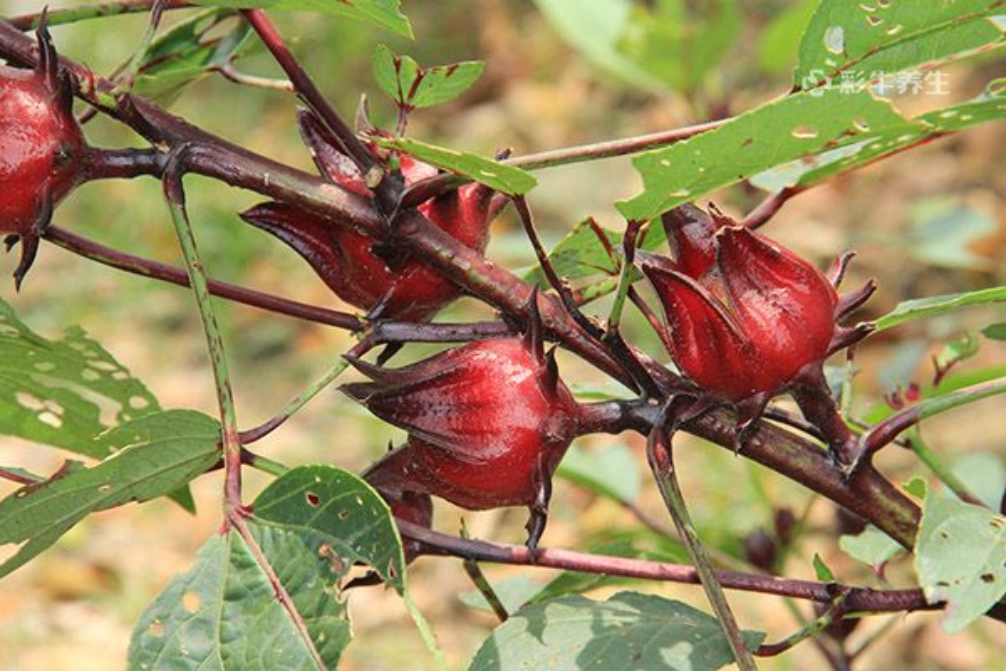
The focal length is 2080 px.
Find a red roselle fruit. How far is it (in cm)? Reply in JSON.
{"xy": [366, 254], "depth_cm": 40.0}
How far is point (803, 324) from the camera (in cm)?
39.2
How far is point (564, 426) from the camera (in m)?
0.391
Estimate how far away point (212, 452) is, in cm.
39.8
